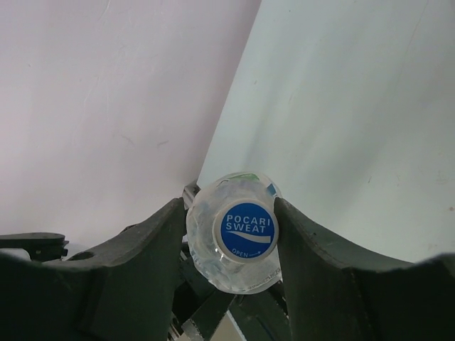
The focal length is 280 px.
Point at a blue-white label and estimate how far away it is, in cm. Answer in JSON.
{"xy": [247, 224], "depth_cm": 14.3}
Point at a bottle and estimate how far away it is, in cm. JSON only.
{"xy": [231, 220], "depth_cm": 14.6}
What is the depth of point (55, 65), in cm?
59.9
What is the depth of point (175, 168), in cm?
84.7
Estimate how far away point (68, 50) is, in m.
0.60
